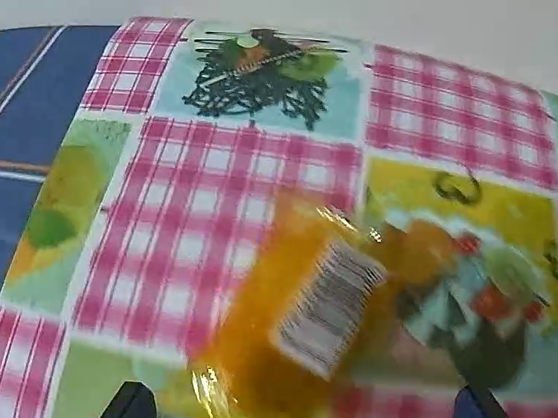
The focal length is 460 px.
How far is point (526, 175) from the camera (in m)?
0.239
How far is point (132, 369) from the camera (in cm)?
18.4
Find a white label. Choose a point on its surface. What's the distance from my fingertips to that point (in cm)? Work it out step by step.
Where the fingertips would meet: at (300, 387), depth ≈ 13.1 cm
White label: at (318, 329), depth ≈ 15.5 cm
Forward = object depth - fingertip depth = 15.5 - 13.1 = 2.4 cm
Right of the fingertips ≈ 0.6 cm
Down from the fingertips ≈ -1.4 cm
Total distance = sqrt(forward^2 + right^2 + down^2) = sqrt(2.4^2 + 0.6^2 + (-1.4)^2) = 2.8 cm
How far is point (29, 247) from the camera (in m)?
0.205
